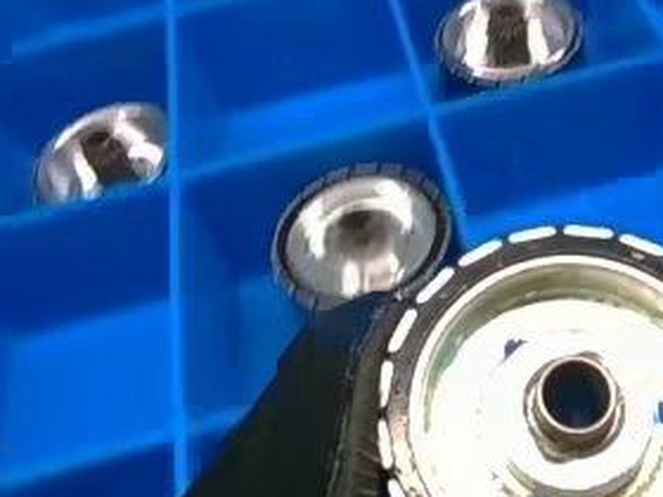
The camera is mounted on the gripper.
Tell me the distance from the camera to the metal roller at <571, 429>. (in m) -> roughly 0.079 m
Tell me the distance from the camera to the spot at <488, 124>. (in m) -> roughly 0.191 m
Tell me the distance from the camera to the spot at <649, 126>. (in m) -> roughly 0.196 m
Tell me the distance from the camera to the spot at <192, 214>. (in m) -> roughly 0.195 m
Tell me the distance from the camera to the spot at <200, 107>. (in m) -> roughly 0.220 m
